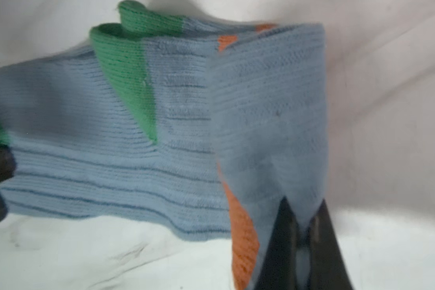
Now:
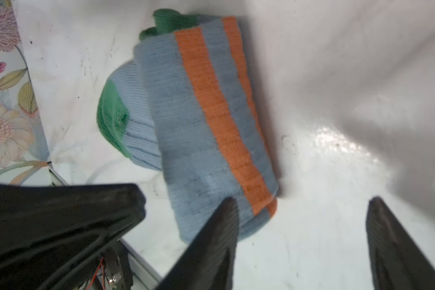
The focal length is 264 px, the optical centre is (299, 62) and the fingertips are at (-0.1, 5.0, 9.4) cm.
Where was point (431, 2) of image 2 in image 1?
[406, 57]
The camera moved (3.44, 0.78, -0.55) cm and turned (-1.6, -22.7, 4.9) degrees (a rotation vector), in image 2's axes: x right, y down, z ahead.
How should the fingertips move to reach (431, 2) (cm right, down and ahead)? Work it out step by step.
Same point in image 1: (406, 57)
Lens distortion: small
Without the rotation = (406, 57) rotated by (1.6, 22.7, -4.9) degrees = (559, 29)
Disparity in x = 559 - 431 = 128 px
Pixels from centre = 559 - 299 = 260 px
Depth = (focal length * move right - pixels from centre * move ahead) / disparity = (264 * 3.44 - 260 * (-0.55)) / 128 = (908.16 - (-143)) / 128 = 1051.16 / 128 = 8.2 cm
Right of the camera = (x - centre x) * depth / focal length = (431 - 299) * 8.2 / 264 = 4.1 cm
Down from the camera = (y - centre y) * depth / focal length = (2 - 62) * 8.2 / 264 = -1.9 cm
From the fingertips = (right, down, depth) - fingertips = (4.1, -1.9, 8.2) - (-0.1, 5.0, 9.4) = (4.2, -6.9, -1.2) cm
Between the fingers? no
